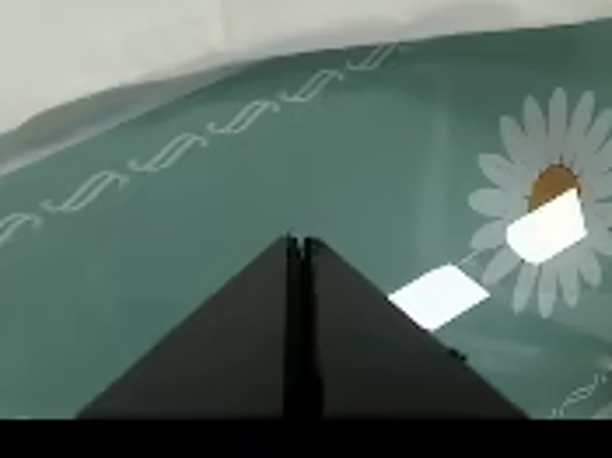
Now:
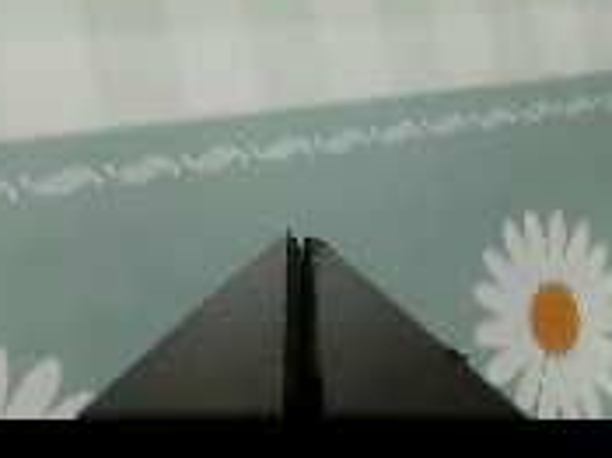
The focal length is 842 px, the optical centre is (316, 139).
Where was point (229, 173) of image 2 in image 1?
[188, 161]
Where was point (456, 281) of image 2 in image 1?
[450, 196]
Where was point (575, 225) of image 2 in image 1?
[578, 99]
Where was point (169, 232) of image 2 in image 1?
[134, 245]
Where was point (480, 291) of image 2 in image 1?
[477, 196]
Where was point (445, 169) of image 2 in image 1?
[432, 80]
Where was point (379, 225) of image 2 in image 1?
[362, 165]
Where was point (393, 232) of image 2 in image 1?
[378, 167]
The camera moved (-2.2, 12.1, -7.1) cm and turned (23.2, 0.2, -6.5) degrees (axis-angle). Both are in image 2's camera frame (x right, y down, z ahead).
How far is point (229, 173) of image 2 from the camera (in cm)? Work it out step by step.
Match in image 1: (188, 161)
Lens distortion: small
With the camera's turn undone = (188, 161) rotated by (-23.2, -0.2, 6.5) degrees = (150, 508)
Disparity in y = 508 - 173 = 335 px
Pixels from centre = 508 - 139 = 369 px
Depth = (focal length * move down - pixels from centre * move ahead) / disparity = (842 * 12.1 - 369 * (-7.1)) / 335 = (10188.2 - (-2619.9)) / 335 = 12808.1 / 335 = 38.2 cm
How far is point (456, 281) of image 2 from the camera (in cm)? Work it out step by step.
Match in image 1: (450, 196)
Lens distortion: small
With the camera's turn undone = (450, 196) rotated by (-23.2, -0.2, 6.5) degrees = (434, 586)
Disparity in y = 586 - 281 = 305 px
Pixels from centre = 586 - 139 = 447 px
Depth = (focal length * move down - pixels from centre * move ahead) / disparity = (842 * 12.1 - 447 * (-7.1)) / 305 = (10188.2 - (-3173.7)) / 305 = 13361.9 / 305 = 43.8 cm
